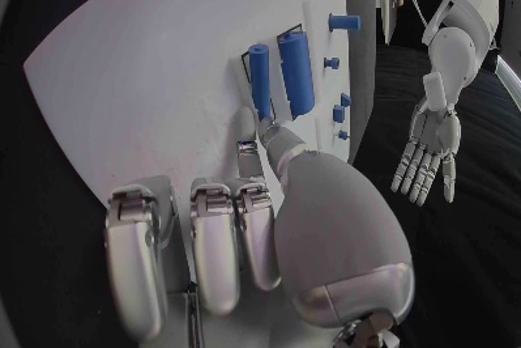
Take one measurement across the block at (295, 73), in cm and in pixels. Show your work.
Physical size ~ 2.5 cm
Opposite edges: (283, 75), (311, 72)
Size in pixels = sqrt((311 - 283)**2 + (75 - 72)**2) = 28 px
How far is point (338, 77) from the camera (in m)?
0.29
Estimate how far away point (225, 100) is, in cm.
12.3
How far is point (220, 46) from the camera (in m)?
0.11
